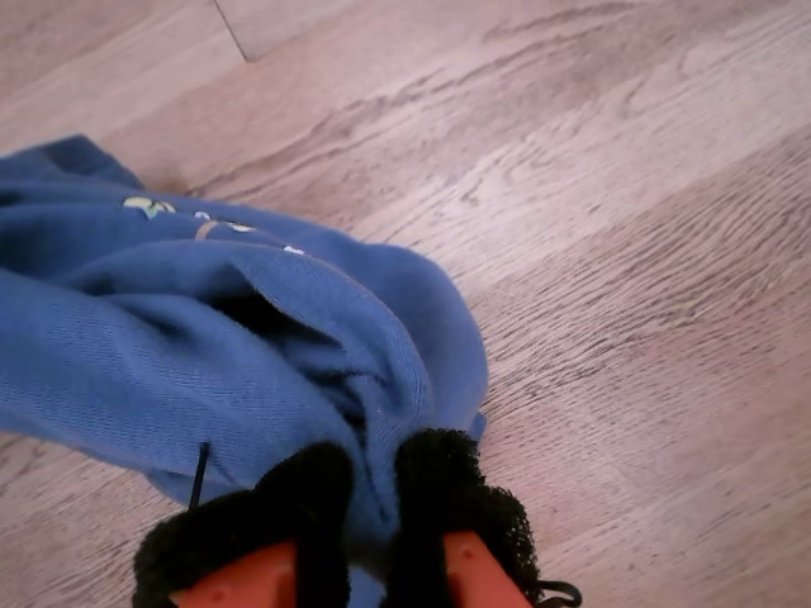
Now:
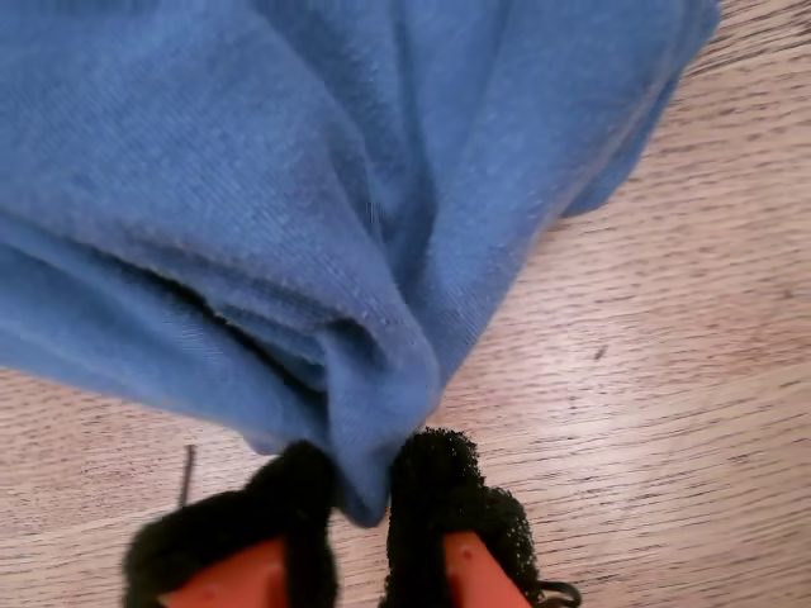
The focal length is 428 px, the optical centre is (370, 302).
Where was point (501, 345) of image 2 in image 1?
hidden
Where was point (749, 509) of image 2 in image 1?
out of view
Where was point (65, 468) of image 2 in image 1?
out of view
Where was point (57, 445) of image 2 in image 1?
out of view
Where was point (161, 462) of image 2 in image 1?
out of view
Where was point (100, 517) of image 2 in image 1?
out of view
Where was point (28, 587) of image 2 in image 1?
out of view
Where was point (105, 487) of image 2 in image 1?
out of view
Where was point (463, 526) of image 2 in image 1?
on the gripper
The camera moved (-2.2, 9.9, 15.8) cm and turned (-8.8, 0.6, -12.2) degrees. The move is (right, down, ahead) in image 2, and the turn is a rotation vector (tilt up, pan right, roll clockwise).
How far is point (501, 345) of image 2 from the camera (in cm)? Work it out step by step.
Same point in image 1: hidden, so can't triangulate
Estimated depth: about 10.9 cm
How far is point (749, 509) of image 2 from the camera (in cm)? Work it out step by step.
Same point in image 1: out of view, so can't triangulate
Estimated depth: about 10.3 cm
